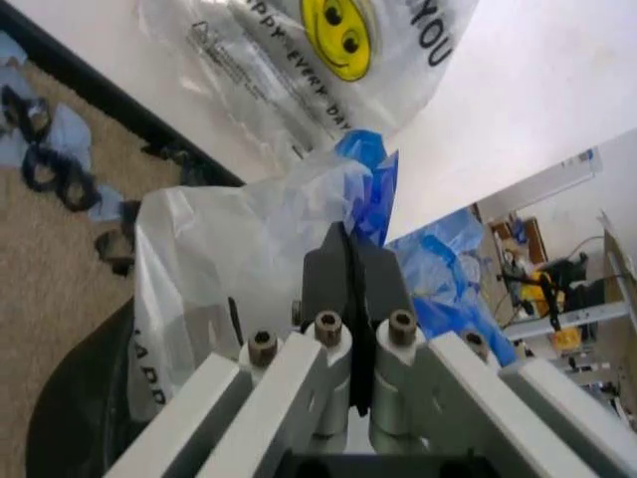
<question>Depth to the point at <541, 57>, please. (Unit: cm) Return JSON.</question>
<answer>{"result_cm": 46.4}</answer>
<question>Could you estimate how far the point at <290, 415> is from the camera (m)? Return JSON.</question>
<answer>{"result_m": 0.064}</answer>
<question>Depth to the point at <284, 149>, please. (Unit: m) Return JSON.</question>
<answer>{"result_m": 0.470}</answer>
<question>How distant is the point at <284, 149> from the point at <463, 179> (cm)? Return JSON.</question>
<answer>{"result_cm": 39.8}</answer>
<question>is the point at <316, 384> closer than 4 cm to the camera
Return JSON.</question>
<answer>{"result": false}</answer>
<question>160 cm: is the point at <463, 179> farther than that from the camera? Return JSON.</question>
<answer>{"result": false}</answer>
